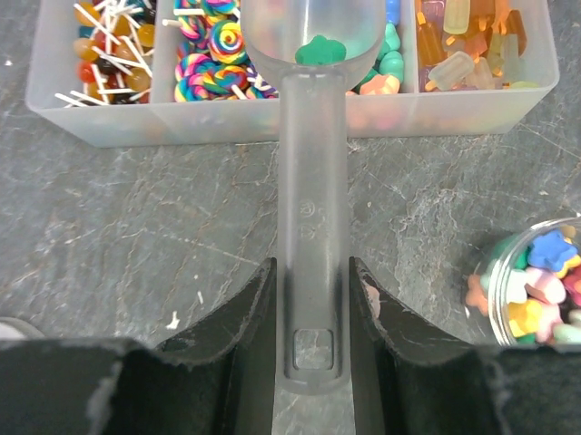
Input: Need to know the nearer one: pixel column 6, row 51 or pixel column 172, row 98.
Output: pixel column 172, row 98
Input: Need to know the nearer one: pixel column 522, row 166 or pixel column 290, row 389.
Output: pixel column 290, row 389
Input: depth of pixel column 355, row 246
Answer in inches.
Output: 9.6
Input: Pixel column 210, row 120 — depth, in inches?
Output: 9.1
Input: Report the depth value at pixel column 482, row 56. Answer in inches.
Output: 9.0
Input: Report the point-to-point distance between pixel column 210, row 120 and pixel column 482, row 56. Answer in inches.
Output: 6.6
